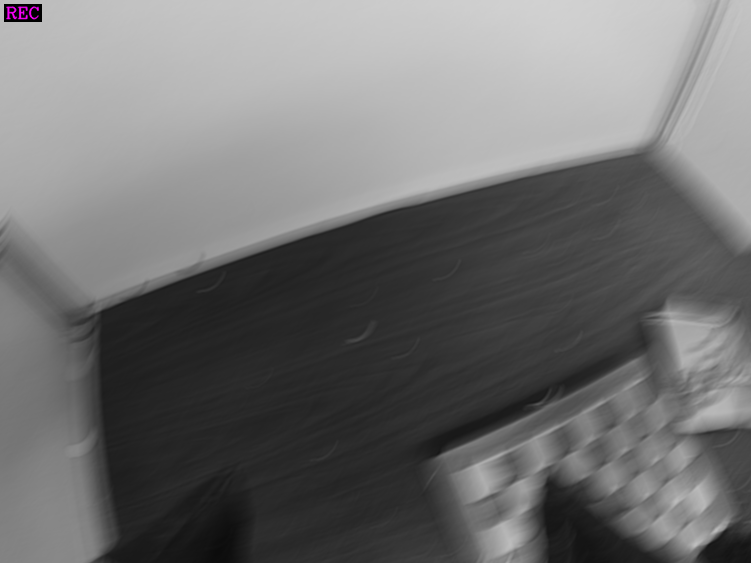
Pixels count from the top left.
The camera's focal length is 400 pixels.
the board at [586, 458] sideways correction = right: 20 cm
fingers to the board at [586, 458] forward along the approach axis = 18 cm
